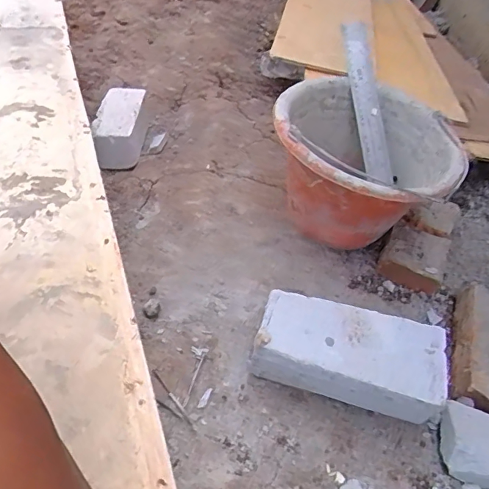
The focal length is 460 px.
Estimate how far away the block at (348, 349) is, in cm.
52.2
